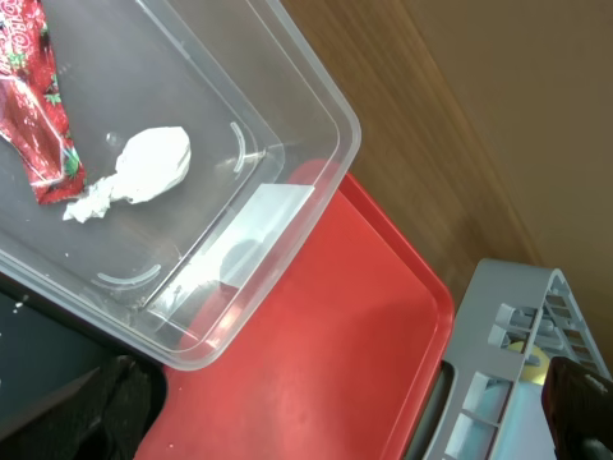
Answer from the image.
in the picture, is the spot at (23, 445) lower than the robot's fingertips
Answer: Yes.
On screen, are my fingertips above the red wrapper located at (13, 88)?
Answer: No.
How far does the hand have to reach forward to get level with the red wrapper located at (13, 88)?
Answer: Approx. 15.9 centimetres.
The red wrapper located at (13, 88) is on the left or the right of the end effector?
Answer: Left.
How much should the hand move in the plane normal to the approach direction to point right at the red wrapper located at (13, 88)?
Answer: Left 17.7 centimetres, up 4.4 centimetres.
